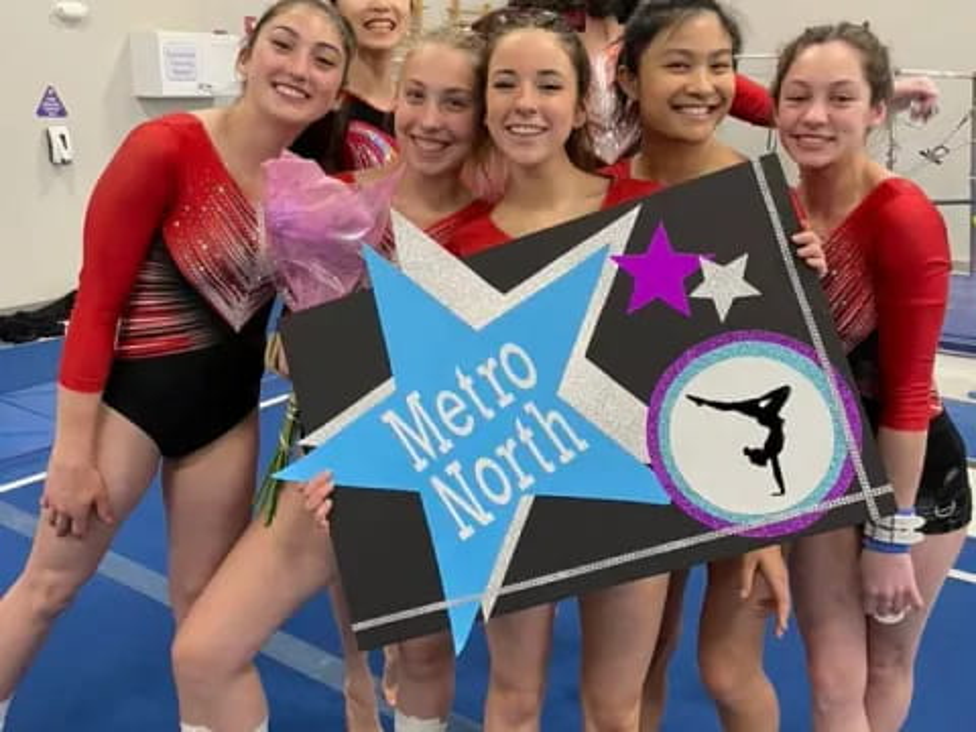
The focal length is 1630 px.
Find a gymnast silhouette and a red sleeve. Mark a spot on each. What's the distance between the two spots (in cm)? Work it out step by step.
Gymnast silhouette: pixel (767, 419), depth ≈ 222.0 cm
Red sleeve: pixel (116, 249), depth ≈ 243.9 cm
Difference in the image plane ≈ 97.0 cm
Depth difference = 243.9 - 222.0 = 21.9 cm
Total distance = √(difference in the image plane² + depth difference²) = √(97.0² + 21.9²) = 99.4 cm
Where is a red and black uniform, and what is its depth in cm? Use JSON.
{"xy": [901, 332], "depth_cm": 227.1}
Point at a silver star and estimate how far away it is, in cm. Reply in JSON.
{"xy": [724, 283], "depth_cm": 220.2}
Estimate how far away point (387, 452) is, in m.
2.204
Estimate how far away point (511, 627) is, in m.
2.387
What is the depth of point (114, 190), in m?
2.419
